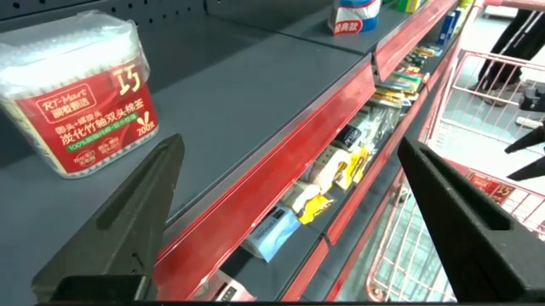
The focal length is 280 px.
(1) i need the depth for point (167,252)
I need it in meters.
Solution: 0.166
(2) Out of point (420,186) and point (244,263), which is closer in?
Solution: point (420,186)
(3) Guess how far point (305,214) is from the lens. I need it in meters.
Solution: 0.669
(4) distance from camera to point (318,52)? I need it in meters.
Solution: 0.357
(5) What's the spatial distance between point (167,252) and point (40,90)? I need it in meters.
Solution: 0.117
